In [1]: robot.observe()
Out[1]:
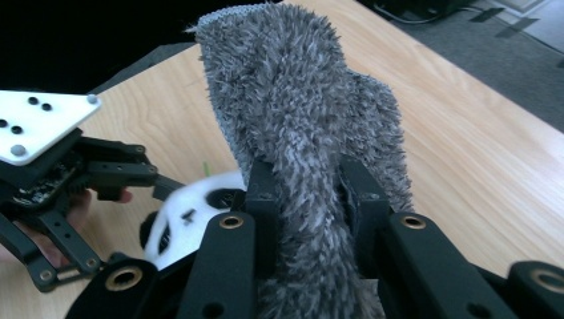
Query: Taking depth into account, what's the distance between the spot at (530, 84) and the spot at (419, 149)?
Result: 1.153 meters
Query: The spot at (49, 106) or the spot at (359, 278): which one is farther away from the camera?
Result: The spot at (49, 106)
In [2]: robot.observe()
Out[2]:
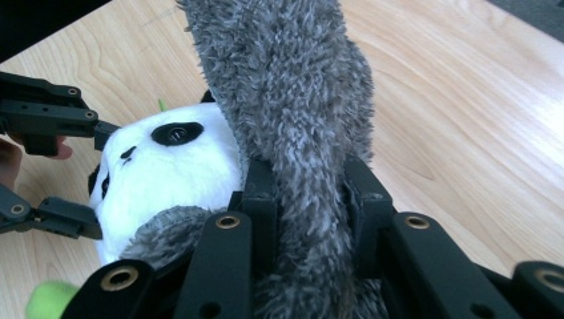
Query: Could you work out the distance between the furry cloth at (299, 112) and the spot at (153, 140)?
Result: 0.095 meters
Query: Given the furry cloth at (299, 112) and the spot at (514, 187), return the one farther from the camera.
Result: The spot at (514, 187)
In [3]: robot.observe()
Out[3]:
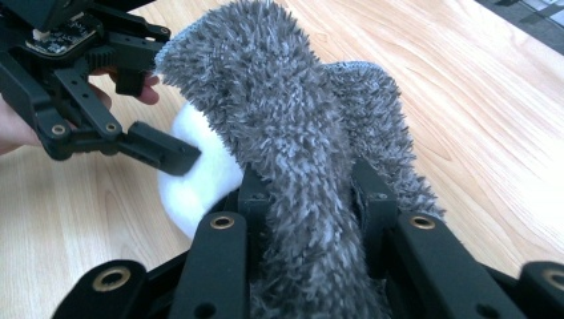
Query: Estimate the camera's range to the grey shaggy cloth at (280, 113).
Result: 0.085 meters
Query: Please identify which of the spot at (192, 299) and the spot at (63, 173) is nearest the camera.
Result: The spot at (192, 299)
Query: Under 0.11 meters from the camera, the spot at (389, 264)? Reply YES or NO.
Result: YES
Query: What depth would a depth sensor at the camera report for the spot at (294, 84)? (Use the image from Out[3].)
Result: 0.088 meters
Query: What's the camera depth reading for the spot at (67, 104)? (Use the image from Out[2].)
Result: 0.197 meters
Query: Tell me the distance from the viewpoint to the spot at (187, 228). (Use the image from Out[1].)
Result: 0.180 meters
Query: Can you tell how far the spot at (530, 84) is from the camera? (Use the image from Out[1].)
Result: 1.090 meters
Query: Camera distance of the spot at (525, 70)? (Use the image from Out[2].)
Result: 0.254 meters
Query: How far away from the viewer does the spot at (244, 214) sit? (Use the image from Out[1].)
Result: 0.074 meters
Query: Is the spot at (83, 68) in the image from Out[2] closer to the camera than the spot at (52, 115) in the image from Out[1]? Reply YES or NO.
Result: NO
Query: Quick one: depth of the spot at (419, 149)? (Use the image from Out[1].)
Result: 0.305 meters
